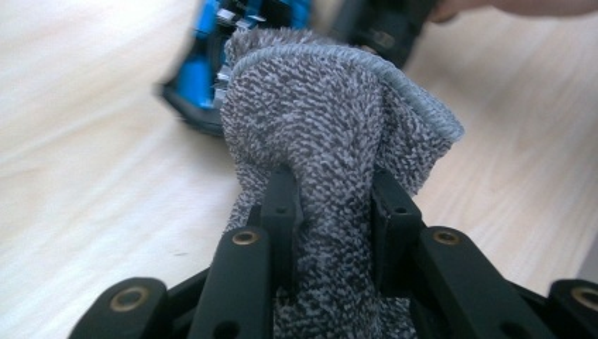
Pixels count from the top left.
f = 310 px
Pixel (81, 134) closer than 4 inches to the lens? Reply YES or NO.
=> NO
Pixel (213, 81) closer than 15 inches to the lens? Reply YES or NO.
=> YES
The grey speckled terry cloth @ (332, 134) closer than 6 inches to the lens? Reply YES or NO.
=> YES
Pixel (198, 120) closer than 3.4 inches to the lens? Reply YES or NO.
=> NO
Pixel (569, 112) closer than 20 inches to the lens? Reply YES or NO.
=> YES
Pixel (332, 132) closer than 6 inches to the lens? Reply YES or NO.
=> YES
